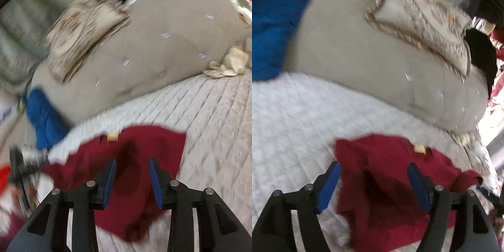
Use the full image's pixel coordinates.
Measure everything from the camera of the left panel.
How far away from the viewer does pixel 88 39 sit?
0.350 m

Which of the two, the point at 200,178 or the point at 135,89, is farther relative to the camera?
the point at 135,89

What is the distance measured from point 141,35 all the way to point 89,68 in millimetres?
268

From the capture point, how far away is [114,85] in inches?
18.34

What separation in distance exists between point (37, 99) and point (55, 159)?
0.424 metres

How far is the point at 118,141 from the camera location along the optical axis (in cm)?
30.0

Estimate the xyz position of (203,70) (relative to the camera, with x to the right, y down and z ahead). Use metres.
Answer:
(0.258, -0.194, 0.308)

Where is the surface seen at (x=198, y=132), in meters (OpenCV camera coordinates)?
(0.138, 0.012, 0.199)

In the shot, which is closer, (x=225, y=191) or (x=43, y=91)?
(x=225, y=191)

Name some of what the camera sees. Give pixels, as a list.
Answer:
- cream cloth [229, 64]

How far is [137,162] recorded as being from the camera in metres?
0.214

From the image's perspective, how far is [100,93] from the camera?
0.525 metres

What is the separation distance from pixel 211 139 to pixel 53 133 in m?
0.872

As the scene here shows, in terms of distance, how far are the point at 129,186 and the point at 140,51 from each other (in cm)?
38.4

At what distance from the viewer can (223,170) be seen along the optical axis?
12.4 cm

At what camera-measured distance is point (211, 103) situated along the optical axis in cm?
21.6

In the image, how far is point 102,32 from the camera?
326 mm

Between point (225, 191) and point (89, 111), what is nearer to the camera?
point (225, 191)
